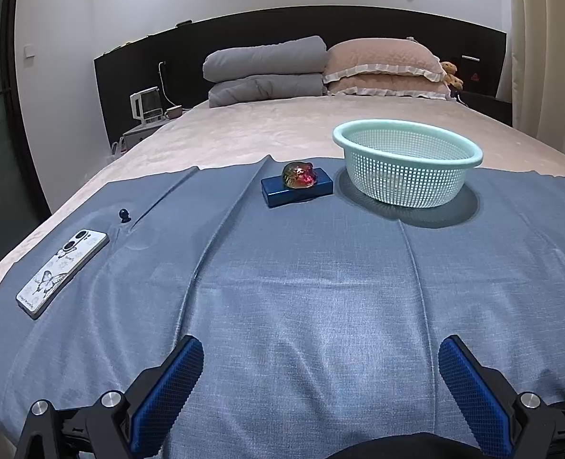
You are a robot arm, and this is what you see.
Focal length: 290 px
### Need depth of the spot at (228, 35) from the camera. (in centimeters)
About 158.6 centimeters from the camera.

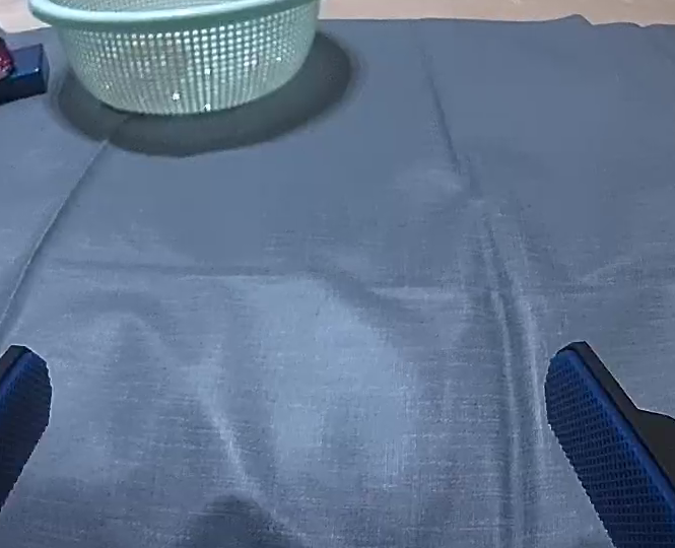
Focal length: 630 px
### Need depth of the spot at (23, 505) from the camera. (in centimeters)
About 19.1 centimeters from the camera.

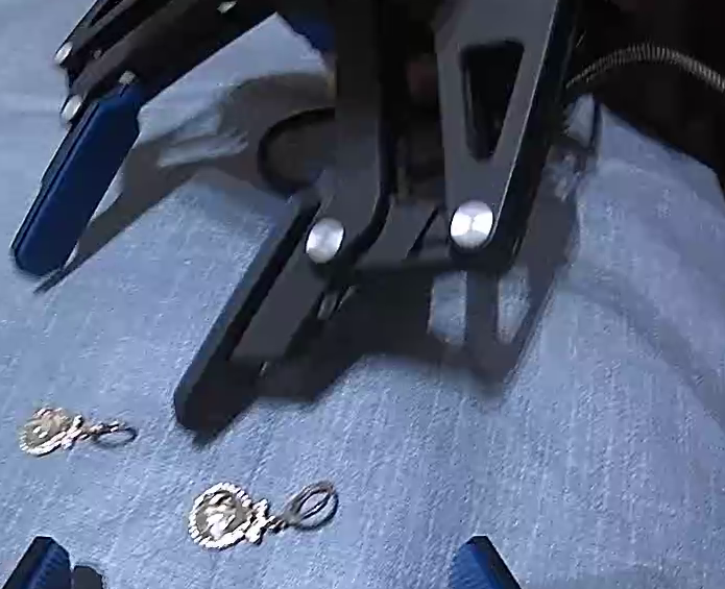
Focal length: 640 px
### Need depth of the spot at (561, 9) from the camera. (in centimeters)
About 11.4 centimeters from the camera.

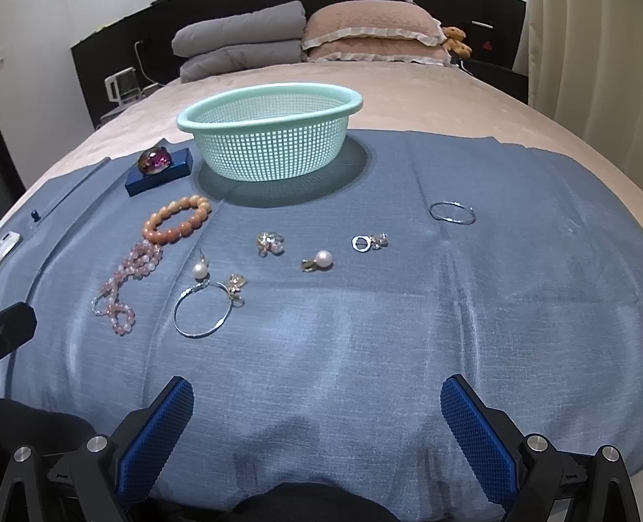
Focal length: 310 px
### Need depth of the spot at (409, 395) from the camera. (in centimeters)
About 15.8 centimeters from the camera.

